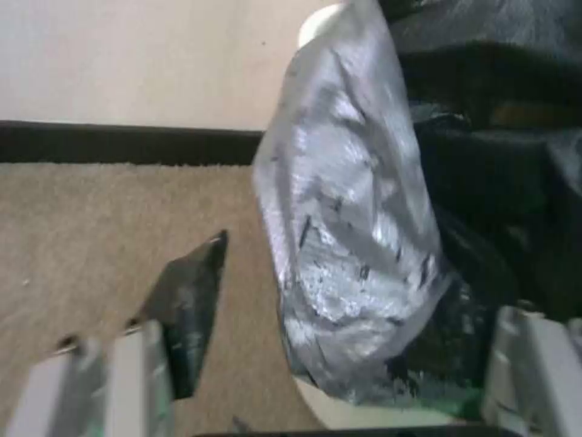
camera to point (192, 153) distance pls
~47.8 centimetres
camera to point (165, 229) distance pls
~41.0 centimetres
camera to point (213, 204) distance pls
~45.0 centimetres
camera to point (210, 71) distance pls
~42.7 centimetres
camera to point (152, 264) distance pls
~37.8 centimetres
camera to point (46, 192) distance pls
~40.3 centimetres
